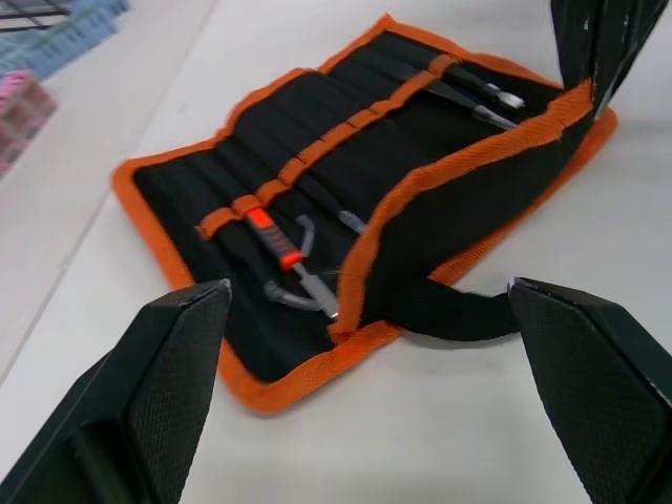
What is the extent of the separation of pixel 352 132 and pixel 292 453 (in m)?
0.160

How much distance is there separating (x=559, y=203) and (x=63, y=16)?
505mm

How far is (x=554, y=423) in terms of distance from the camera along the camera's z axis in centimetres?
8.4

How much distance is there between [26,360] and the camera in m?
0.201

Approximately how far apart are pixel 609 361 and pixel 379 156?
0.163 metres

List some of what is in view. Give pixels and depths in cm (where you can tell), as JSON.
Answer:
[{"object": "tie strap", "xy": [462, 315]}, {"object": "red handle", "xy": [271, 232], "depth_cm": 19.5}]

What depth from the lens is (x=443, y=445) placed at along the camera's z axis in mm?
129

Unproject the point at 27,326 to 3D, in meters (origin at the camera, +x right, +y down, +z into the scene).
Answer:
(-0.162, 0.040, 0.215)

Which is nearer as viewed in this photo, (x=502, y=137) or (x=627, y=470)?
(x=627, y=470)

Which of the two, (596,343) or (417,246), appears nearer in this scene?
(596,343)

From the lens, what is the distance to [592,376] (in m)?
0.071

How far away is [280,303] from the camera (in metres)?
0.175

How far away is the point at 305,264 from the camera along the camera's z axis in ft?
0.601

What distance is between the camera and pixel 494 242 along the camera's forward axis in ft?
0.565

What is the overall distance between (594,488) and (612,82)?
0.129 meters

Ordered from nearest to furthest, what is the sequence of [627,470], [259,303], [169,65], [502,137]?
[627,470]
[502,137]
[259,303]
[169,65]

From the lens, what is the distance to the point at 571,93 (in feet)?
0.467

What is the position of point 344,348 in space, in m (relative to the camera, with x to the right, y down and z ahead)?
(0.003, 0.037, 0.157)
